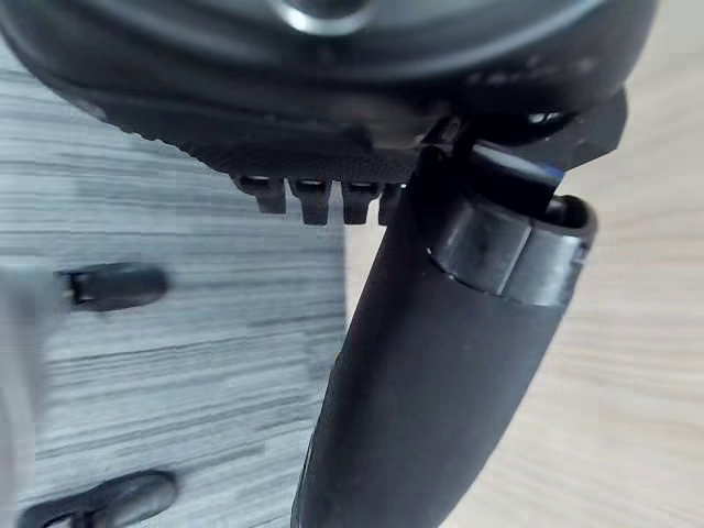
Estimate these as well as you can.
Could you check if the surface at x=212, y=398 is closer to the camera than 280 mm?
no
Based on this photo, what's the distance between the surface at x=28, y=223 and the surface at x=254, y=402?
approx. 424 mm
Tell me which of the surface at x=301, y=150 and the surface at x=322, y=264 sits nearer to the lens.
the surface at x=301, y=150
